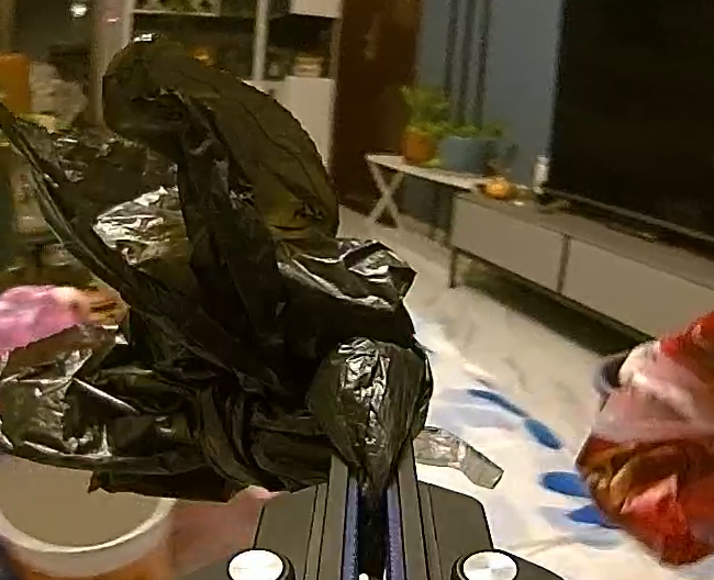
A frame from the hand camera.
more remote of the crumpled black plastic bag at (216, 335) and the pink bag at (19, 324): the pink bag
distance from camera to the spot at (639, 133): 203.5 centimetres
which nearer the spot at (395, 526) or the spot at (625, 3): the spot at (395, 526)
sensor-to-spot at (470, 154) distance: 280.7 centimetres
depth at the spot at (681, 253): 188.2 centimetres
